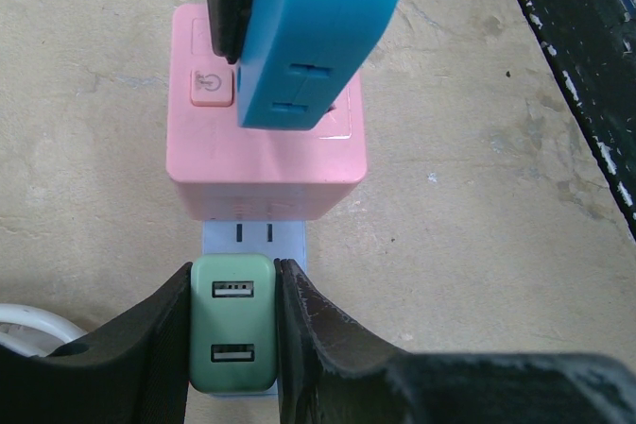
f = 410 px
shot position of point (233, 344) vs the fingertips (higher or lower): lower
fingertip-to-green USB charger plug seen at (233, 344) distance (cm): 3.6
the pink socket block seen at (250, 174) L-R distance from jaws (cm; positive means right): 0.4
